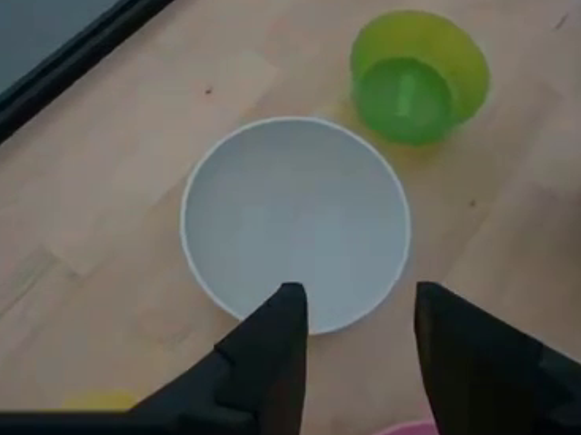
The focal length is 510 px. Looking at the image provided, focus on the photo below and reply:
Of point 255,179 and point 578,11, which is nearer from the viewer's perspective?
point 255,179

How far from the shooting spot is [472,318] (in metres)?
0.085

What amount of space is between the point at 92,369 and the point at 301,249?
16.9 centimetres

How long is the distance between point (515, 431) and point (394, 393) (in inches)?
12.57

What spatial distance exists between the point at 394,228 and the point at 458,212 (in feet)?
0.340

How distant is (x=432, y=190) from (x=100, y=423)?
41.4cm

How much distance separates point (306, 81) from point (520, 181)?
0.207 meters

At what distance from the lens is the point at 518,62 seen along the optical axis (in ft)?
1.592

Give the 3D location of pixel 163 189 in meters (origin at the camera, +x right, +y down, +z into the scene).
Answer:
(-0.098, -0.022, 0.407)

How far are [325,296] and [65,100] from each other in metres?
0.270

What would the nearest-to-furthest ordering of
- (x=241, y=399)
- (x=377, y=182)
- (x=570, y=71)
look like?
(x=241, y=399)
(x=377, y=182)
(x=570, y=71)

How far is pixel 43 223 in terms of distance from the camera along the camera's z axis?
0.390 metres

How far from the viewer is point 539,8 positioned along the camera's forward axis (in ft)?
1.682

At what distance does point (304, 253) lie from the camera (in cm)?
39.3

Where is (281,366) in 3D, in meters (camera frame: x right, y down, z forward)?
(-0.001, 0.020, 0.070)

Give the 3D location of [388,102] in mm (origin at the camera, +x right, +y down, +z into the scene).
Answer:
(88, -103, 453)

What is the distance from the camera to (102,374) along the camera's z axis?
0.355m

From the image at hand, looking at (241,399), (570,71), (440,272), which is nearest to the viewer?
(241,399)

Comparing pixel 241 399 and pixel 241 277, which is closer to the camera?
pixel 241 399

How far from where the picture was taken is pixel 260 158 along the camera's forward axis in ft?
1.225

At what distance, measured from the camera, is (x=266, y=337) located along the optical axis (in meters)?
0.079

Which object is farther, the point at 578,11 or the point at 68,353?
the point at 578,11

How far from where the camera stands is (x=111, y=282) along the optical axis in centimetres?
37.8
